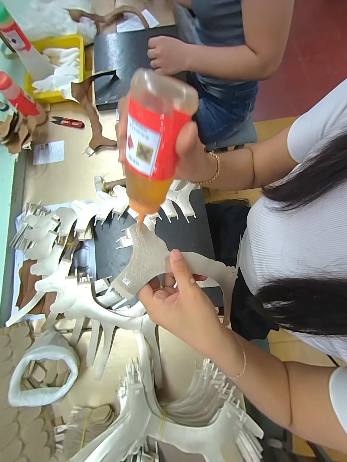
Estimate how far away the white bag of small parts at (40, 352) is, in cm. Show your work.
Endpoints: (61, 334), (13, 406)
Physical span ≈ 18.8 cm
Span in the image = √((61 − 13)² + (406 − 334)²) = 87 px
Focal length ≈ 170 px
Depth = focal length × physical span / span in the image = 170 × 18.8 / 87 = 36.7 cm
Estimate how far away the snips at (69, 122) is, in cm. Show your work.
Endpoints: (50, 119), (84, 126)
Physical span ≈ 11.5 cm
Span in the image = √((84 − 50)² + (126 − 119)²) = 35 px
Depth = focal length × physical span / span in the image = 170 × 11.5 / 35 = 55.9 cm
